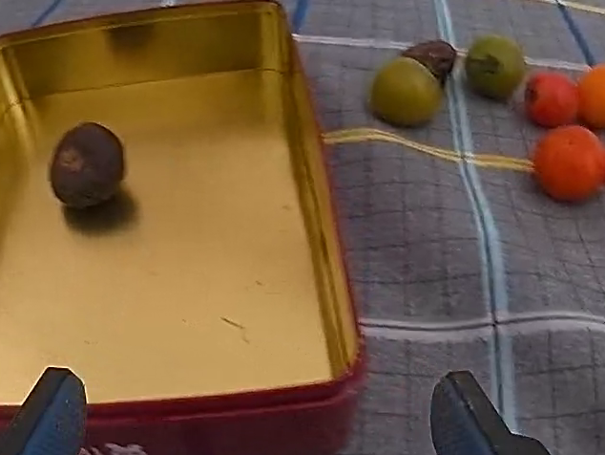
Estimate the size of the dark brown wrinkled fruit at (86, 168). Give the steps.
Physical size ≈ 4.1 cm
Endpoints: (86, 122), (86, 208)
Apparent size = 208 − 122 = 86 px
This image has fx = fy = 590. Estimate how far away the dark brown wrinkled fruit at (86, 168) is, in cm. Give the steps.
Depth = focal length × physical size / apparent size = 590 × 4.1 / 86 = 28.1 cm
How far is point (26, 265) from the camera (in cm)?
25.1
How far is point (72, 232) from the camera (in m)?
0.263
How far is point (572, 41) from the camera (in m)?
0.366
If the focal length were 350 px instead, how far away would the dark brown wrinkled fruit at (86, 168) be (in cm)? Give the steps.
Depth = focal length × physical size / apparent size = 350 × 4.1 / 86 = 16.7 cm
